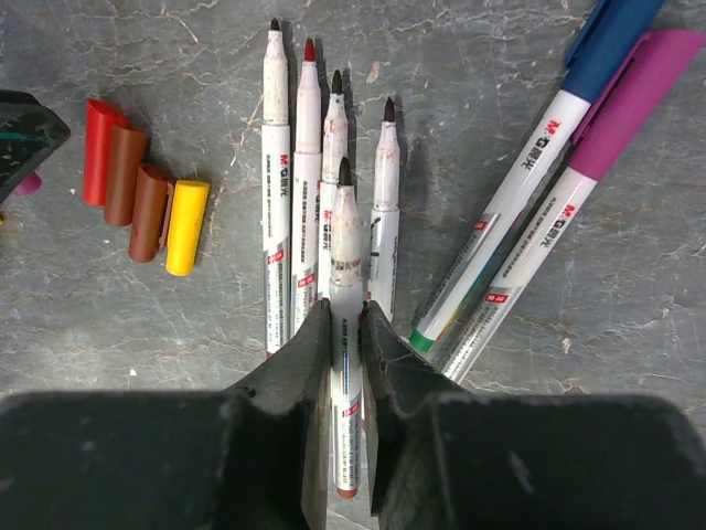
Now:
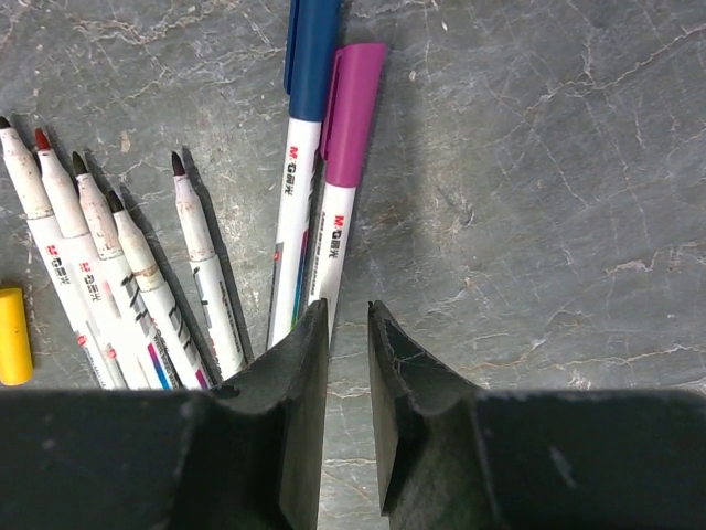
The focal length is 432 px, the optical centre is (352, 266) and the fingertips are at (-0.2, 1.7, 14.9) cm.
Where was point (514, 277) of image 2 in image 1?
out of view
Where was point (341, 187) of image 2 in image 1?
[588, 177]
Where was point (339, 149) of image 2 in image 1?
[600, 138]
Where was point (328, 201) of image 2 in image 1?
[564, 187]
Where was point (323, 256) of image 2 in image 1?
[535, 242]
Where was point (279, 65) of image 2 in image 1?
[567, 35]
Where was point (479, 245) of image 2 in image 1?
[696, 280]
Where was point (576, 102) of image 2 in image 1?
out of view
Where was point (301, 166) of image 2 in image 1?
[554, 143]
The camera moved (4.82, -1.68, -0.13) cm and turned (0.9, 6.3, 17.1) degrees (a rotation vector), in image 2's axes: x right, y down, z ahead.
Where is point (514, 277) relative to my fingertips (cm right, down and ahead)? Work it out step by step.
In image 1: out of view, so can't triangulate
Estimated depth ≈ 15.6 cm
Right of the camera = (x − centre x) × depth / focal length = (514 − 352) × 15.6 / 432 = 5.8 cm
Down from the camera = (y − centre y) × depth / focal length = (277 − 266) × 15.6 / 432 = 0.4 cm
Offset = (right, down, depth) − fingertips = (5.8, 0.4, 15.6) − (-0.2, 1.7, 14.9) = (6.0, -1.3, 0.7) cm
Between the fingers? no
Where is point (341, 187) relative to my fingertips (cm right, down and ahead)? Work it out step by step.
In image 1: (588, 177)
Lens distortion: small
Corrected for the turn = (588, 177) rotated by (-0.9, -6.3, -17.1) degrees = (496, 133)
Disparity in x = 496 − 341 = 155 px
Pixels from centre = 496 − 352 = 144 px
Depth = (focal length × move right − pixels from centre × move ahead) / disparity = (432 × 4.82 − 144 × (-0.13)) / 155 = (2082.24 − (-18.72)) / 155 = 2100.96 / 155 = 13.6 cm
Right of the camera = (x − centre x) × depth / focal length = (341 − 352) × 13.6 / 432 = -0.3 cm
Down from the camera = (y − centre y) × depth / focal length = (187 − 266) × 13.6 / 432 = -2.5 cm
Offset = (right, down, depth) − fingertips = (-0.3, -2.5, 13.6) − (-0.2, 1.7, 14.9) = (-0.1, -4.2, -1.3) cm
Between the fingers? no
